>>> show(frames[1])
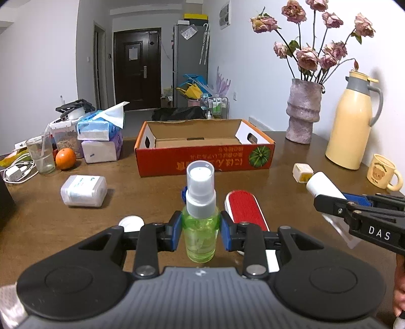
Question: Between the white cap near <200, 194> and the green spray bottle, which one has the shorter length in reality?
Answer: the white cap

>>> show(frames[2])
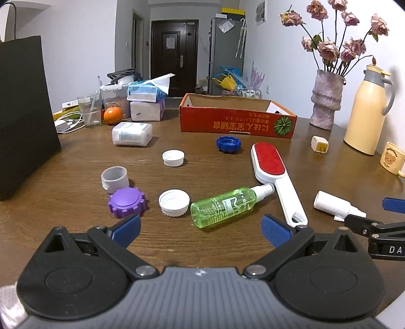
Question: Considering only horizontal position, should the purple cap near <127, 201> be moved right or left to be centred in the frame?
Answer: right

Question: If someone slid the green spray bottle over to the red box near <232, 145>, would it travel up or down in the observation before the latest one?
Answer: up

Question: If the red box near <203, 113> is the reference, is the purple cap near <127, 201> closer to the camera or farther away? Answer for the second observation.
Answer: closer

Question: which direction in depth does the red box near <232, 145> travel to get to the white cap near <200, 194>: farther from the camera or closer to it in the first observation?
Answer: closer

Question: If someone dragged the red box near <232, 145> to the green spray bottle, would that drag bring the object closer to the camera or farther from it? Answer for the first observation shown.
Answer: closer

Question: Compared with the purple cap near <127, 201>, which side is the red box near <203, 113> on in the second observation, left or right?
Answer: right

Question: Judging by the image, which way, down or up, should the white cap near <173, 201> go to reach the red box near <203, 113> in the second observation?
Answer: up

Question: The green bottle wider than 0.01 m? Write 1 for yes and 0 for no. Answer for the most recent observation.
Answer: 1

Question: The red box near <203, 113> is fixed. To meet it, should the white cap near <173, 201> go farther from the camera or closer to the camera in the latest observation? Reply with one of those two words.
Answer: farther

